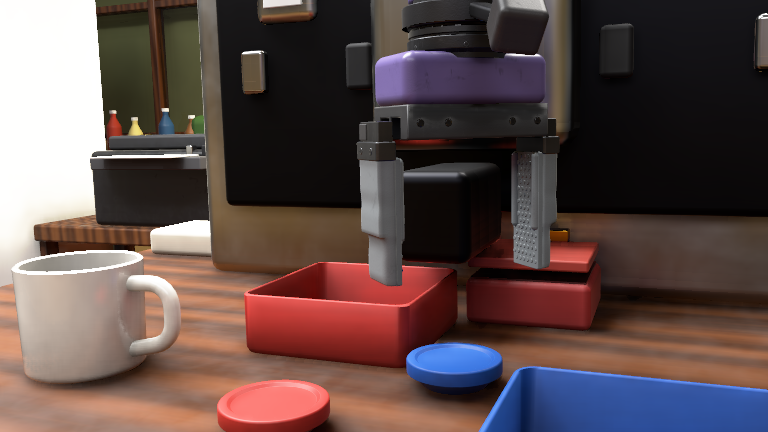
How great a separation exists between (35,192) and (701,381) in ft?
8.399

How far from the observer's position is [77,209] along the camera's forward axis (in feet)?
8.939

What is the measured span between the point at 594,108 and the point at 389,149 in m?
0.294

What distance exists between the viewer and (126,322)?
0.477 metres

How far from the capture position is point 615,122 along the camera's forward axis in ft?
2.025

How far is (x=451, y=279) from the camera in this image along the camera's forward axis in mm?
562

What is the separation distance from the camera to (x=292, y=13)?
710 mm

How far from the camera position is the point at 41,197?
8.416 ft

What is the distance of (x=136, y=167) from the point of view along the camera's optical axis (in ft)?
7.449

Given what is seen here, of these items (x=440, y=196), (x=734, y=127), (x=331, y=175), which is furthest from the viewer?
(x=331, y=175)

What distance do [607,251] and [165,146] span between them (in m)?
1.972

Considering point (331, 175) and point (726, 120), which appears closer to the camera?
point (726, 120)

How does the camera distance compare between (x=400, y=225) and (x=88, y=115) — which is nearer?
(x=400, y=225)

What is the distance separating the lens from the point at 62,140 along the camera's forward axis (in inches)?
104.28

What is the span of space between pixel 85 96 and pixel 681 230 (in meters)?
2.603

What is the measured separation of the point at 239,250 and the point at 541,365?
0.424 meters

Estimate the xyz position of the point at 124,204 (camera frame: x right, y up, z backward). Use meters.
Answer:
(-0.886, 0.039, -2.409)

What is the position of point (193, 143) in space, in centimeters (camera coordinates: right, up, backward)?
(-62.7, 23.9, -232.2)

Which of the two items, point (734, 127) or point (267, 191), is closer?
point (734, 127)

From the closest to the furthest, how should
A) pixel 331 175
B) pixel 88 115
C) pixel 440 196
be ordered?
1. pixel 440 196
2. pixel 331 175
3. pixel 88 115

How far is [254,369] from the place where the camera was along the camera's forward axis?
484 millimetres

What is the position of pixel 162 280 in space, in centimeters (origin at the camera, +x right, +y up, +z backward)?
(-14.8, -4.3, -47.1)

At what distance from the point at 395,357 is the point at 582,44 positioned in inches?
13.02
